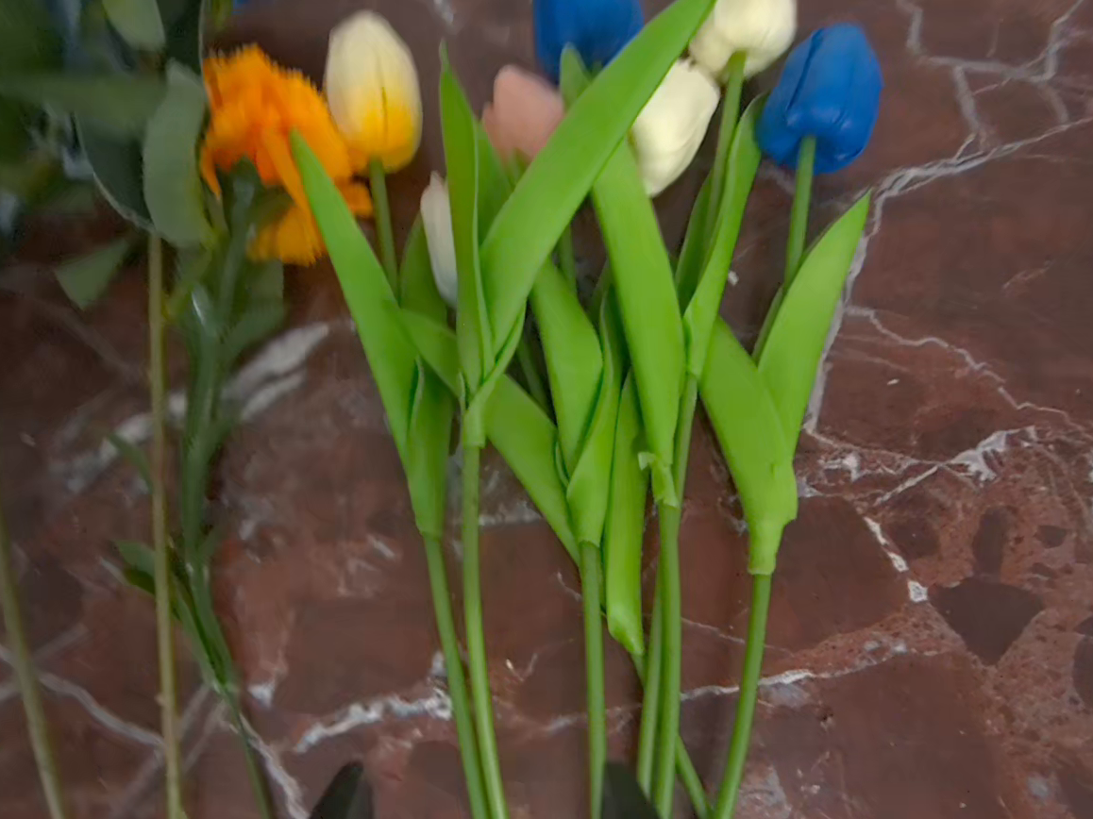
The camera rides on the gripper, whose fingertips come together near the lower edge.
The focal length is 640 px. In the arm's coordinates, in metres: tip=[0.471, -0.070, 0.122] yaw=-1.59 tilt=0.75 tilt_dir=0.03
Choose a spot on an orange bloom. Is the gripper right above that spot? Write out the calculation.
Orange bloom: pixel (267, 141)
Spot straight below the gripper: (490, 723)
Gap right in the picture ~ -0.062 m
Gap up in the picture ~ 0.151 m
Picture right, in the arm's axes = (cos(yaw), sin(yaw)) = (cos(-1.59), sin(-1.59)) = (-0.019, -1.000)
Picture up, in the arm's axes = (-sin(yaw), cos(yaw)) = (1.000, -0.019)
Move = gap right * picture right + gap up * picture up = -0.062 * (-0.019, -1.000) + 0.151 * (1.000, -0.019) = (0.152, 0.059) m
Target = tip + move = (0.471, -0.070) + (0.152, 0.059) = (0.623, -0.011) m
Distance to move = sqrt(0.152**2 + 0.059**2) = 0.163 m
Lined up (within 0.02 m)? 0.163 >= 0.02, so no
